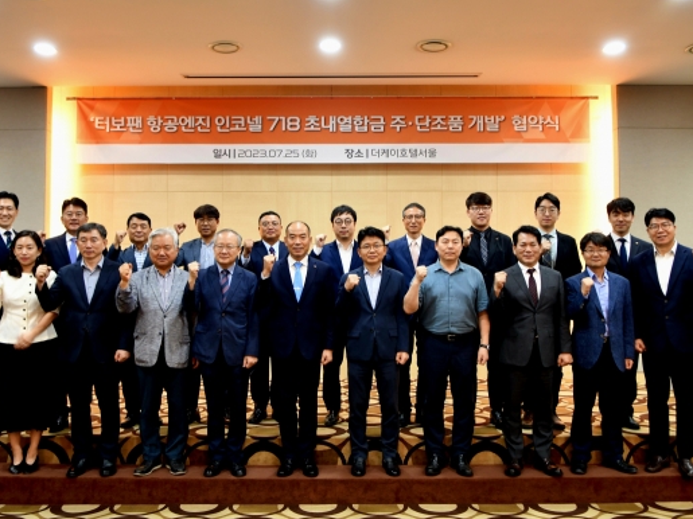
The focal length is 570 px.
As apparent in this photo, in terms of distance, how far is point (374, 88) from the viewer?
6.31 metres

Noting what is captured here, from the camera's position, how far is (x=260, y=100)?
6201 mm

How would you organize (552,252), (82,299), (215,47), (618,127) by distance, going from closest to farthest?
(82,299)
(552,252)
(215,47)
(618,127)

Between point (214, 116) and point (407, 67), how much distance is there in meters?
2.12

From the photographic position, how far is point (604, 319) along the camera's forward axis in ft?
11.7

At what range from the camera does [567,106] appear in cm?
625

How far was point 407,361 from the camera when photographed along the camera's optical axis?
3.68 metres

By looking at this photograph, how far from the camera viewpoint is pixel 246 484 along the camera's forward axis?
3.56 meters

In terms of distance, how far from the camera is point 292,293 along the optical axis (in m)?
3.53

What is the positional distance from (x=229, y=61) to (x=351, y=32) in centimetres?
133

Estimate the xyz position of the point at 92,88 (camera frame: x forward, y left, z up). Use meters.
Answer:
(6.33, 2.84, 1.92)

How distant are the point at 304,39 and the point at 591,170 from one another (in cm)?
354

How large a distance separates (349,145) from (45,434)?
157 inches

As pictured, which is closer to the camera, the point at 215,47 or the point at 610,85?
the point at 215,47

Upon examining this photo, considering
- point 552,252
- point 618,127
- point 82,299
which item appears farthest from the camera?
point 618,127

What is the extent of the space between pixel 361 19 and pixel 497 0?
3.46ft

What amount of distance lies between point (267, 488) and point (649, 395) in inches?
99.2

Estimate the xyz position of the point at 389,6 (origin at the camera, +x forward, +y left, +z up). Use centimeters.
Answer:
(438, -33, 194)

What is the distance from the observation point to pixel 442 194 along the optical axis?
21.1ft

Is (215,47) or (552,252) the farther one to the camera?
(215,47)

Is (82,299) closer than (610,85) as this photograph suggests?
Yes

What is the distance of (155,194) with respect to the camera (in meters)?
6.35

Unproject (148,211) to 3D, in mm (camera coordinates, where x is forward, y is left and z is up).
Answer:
(6339, 2207, 533)
